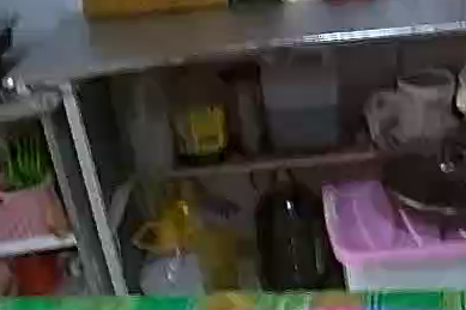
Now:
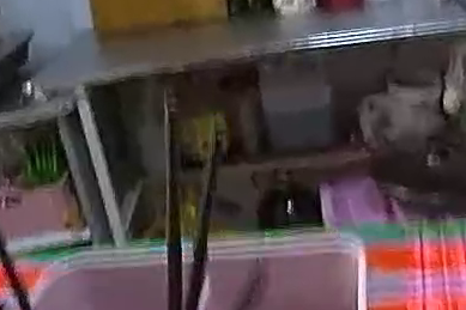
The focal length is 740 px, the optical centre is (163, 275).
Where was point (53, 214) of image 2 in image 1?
[36, 217]
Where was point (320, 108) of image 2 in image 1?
[326, 105]
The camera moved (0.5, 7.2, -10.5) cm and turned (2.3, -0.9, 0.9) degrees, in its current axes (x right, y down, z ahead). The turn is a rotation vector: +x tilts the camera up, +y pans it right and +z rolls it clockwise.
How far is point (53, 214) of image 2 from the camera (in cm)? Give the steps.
Match in image 1: (36, 217)
Lens distortion: small
Corrected for the turn = (36, 217) rotated by (-2.3, 0.9, -0.9) degrees = (48, 249)
Disparity in y = 249 - 214 = 35 px
Pixels from centre = 249 - 275 = -26 px
Depth = (focal length · move down - pixels from centre · move ahead) / disparity = (740 · 7.2 - (-26) · (-10.5)) / 35 = (5328 - 273) / 35 = 5055 / 35 = 144.4 cm
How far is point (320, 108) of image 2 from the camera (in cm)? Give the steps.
Match in image 1: (326, 105)
Lens distortion: too large to triangulate
Estimated depth ≈ 160.0 cm
